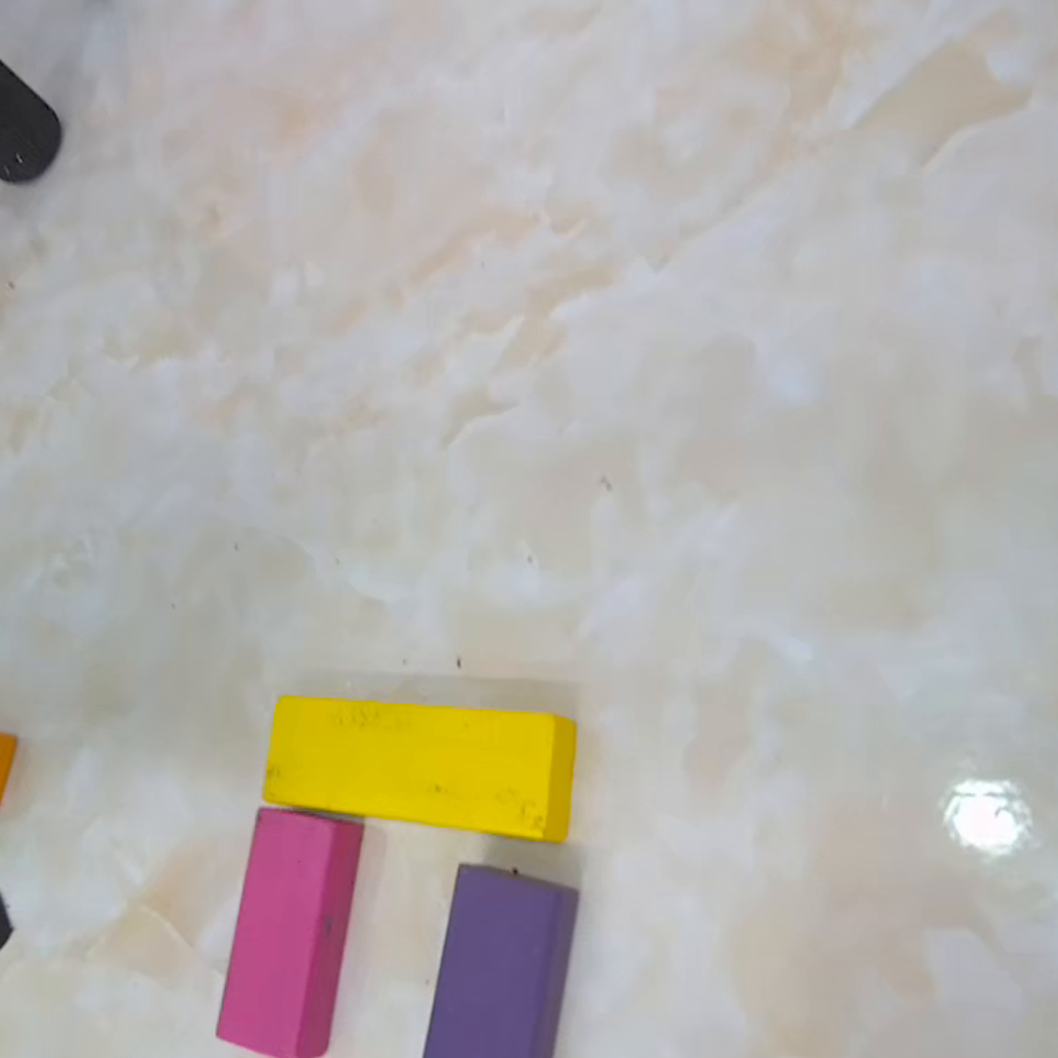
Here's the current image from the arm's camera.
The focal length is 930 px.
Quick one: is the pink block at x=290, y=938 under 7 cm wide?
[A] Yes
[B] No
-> A
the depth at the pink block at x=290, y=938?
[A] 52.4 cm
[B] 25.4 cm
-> B
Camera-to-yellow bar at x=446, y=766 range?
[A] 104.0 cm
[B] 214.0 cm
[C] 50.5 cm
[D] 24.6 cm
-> D
